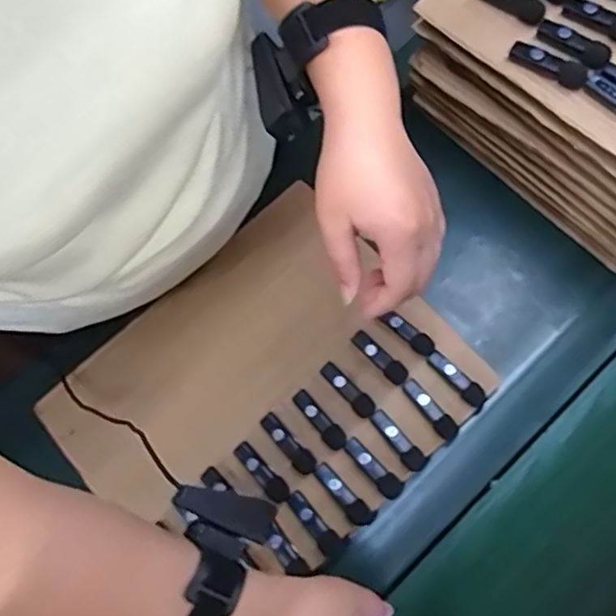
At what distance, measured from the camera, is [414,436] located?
0.56 m

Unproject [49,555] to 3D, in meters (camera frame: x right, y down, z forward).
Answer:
(-0.137, 0.132, 0.349)

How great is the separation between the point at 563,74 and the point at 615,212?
128 mm

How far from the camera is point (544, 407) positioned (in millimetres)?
576

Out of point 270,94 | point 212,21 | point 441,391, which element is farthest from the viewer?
point 441,391

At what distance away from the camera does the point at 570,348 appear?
0.58 m

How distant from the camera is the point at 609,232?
535 mm

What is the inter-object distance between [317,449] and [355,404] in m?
0.05

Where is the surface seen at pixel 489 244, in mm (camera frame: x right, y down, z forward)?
(197, -69, 639)

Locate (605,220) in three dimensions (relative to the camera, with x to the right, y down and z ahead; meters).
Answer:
(0.273, -0.080, 0.526)

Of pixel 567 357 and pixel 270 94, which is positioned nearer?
pixel 270 94

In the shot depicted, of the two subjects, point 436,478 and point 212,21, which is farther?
point 436,478

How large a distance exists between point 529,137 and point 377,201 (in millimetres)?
250

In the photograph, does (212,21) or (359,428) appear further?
(359,428)

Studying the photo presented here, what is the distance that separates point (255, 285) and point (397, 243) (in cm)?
27.1

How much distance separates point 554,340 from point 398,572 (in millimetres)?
268

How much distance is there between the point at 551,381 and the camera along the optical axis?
0.58 metres

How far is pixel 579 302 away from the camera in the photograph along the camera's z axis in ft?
1.94

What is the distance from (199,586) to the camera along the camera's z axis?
0.39 m

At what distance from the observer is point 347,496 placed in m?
0.55

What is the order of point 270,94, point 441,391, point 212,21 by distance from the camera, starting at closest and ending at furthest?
point 212,21 < point 270,94 < point 441,391

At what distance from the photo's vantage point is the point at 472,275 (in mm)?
620

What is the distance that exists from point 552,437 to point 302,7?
44.2cm
